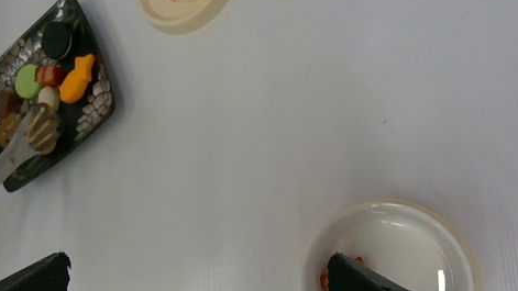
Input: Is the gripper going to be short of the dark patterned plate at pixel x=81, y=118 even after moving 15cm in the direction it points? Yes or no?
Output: yes
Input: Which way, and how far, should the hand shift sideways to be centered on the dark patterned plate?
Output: 14.0cm to the left
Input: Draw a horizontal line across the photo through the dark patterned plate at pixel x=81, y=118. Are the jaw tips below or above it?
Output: below
